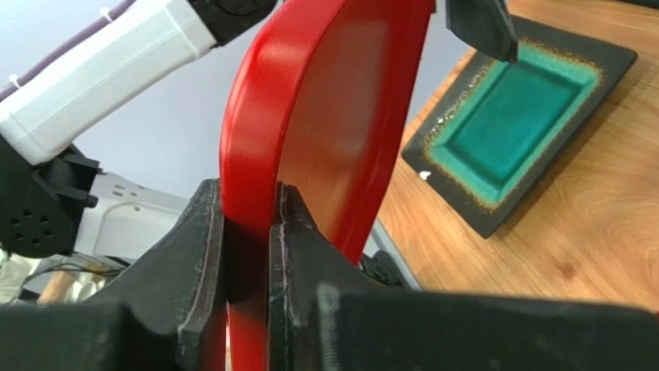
The surface at column 333, row 4 and the surface at column 285, row 76: distance in m?
0.025
How far back from the lens is the surface at column 449, row 177 in m?
0.649
dist the surface at column 524, row 137 to the surface at column 406, row 194 in m?
0.174
What depth does the camera see the surface at column 333, row 4 at in m?
0.121
Need depth of the surface at column 285, row 76 from the camera. (in m)
0.107
